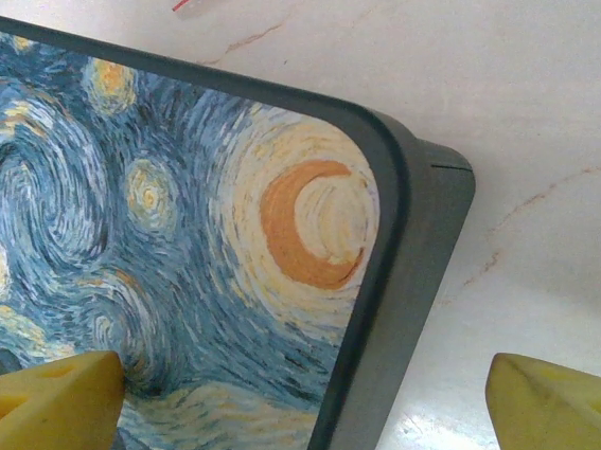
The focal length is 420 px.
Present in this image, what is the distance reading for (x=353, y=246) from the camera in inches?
2.63

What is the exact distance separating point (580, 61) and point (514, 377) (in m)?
0.080

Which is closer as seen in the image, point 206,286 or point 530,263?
point 206,286

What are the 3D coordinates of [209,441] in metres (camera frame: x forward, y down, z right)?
(0.087, 0.045, -0.019)

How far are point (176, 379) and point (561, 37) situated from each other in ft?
0.411

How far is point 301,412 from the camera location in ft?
0.245

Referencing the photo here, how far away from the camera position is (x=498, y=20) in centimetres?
11.3

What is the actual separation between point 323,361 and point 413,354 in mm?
74

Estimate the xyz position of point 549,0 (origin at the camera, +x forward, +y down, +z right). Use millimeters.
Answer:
(106, -58, 64)

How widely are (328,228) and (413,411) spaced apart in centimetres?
9.7

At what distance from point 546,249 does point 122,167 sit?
10.9cm

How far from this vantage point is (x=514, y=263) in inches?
4.60

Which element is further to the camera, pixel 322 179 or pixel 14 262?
pixel 14 262

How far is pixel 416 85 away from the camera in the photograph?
126mm

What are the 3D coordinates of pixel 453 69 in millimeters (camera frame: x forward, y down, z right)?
(120, -45, 44)

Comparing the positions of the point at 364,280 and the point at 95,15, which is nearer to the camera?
the point at 364,280

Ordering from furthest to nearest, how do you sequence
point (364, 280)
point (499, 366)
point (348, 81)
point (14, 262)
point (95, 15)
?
1. point (95, 15)
2. point (348, 81)
3. point (14, 262)
4. point (499, 366)
5. point (364, 280)

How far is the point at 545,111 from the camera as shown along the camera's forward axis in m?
0.109

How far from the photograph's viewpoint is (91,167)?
3.70 inches

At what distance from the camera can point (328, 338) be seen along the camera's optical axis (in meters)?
0.070

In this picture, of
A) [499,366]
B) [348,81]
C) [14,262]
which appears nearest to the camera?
[499,366]

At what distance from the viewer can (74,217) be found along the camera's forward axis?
0.324ft

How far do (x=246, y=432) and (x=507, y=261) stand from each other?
0.276 ft
